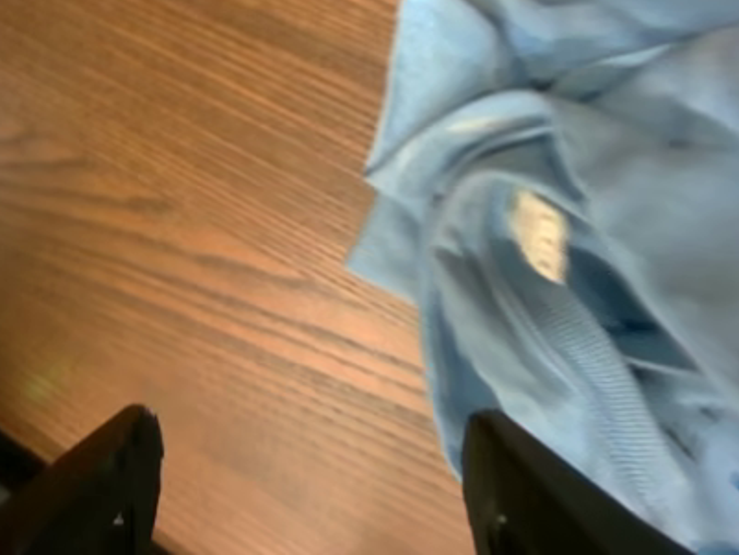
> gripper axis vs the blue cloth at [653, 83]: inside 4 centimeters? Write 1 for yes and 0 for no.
0
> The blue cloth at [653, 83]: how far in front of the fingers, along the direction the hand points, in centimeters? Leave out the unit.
7.8
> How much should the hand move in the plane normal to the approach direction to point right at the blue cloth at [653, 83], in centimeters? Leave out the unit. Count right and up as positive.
8.5, 4.1
